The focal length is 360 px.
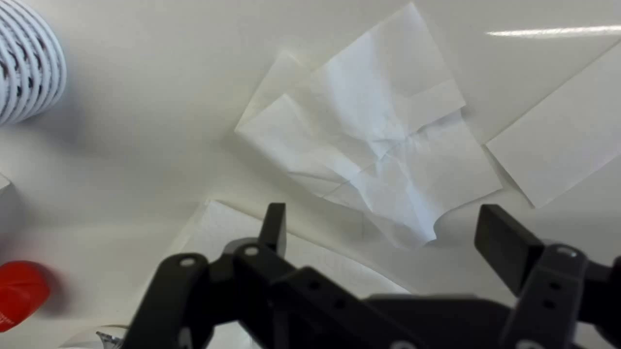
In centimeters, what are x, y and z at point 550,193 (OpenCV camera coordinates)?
(19.6, 1.5, 29.4)

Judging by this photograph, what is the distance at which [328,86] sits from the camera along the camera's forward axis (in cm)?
26.3

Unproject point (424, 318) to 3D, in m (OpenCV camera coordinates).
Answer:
(0.028, 0.035, 0.088)

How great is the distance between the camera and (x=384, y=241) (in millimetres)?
321

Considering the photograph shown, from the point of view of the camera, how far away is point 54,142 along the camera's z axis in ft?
0.932

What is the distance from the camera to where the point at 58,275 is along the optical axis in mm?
341

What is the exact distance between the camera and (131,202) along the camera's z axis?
307 millimetres

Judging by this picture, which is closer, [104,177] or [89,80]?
[89,80]

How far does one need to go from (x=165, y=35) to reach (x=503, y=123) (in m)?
0.257

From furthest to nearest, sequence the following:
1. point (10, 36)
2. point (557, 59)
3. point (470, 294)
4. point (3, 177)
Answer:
point (470, 294), point (3, 177), point (557, 59), point (10, 36)

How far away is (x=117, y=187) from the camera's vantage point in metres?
0.301

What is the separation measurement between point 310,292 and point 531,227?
289 millimetres

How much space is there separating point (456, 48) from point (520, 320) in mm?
220

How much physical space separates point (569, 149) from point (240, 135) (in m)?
0.258

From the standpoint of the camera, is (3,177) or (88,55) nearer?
(88,55)

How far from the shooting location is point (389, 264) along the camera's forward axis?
332 millimetres

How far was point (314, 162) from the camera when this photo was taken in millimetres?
289

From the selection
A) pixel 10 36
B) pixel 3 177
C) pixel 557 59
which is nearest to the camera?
pixel 10 36

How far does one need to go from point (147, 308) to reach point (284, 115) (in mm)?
202

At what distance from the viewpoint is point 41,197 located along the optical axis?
30.5cm

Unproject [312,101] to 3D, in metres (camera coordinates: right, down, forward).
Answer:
(0.000, -0.057, 0.268)

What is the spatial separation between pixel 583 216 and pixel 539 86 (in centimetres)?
12.0

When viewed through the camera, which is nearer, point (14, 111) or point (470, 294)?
point (14, 111)
